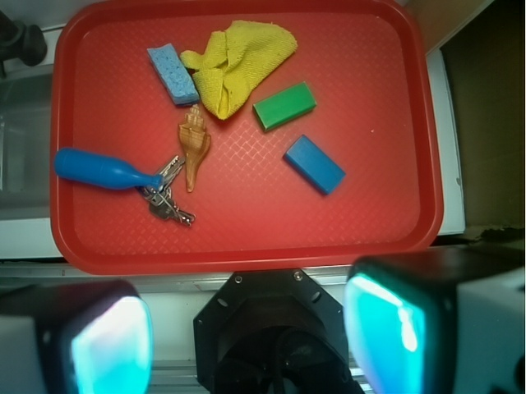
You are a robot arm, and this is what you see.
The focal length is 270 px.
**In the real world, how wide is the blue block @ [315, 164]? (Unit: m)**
0.033 meters.

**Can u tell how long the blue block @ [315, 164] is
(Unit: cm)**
6.3 centimeters.

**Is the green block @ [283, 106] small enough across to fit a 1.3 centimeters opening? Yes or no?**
No.

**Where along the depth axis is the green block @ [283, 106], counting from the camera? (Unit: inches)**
10.8 inches.

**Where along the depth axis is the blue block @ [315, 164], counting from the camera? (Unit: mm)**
279 millimeters.

